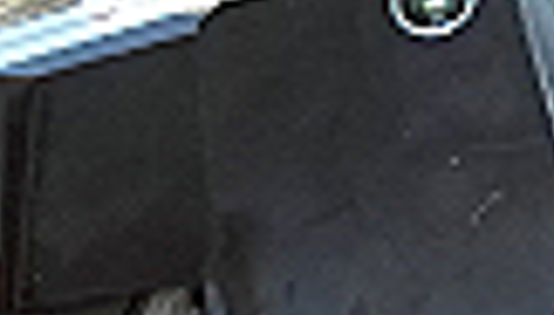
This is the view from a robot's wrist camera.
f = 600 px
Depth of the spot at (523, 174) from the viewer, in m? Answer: Roughly 0.417 m.
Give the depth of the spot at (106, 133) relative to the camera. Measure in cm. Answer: Roughly 53.4 cm.
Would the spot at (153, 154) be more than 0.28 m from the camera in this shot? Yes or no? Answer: Yes.
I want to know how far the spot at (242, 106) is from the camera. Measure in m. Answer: Roughly 0.474 m.
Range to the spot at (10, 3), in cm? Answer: Roughly 70.7 cm.
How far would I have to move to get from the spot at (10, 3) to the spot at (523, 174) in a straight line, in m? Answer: Roughly 0.594 m.
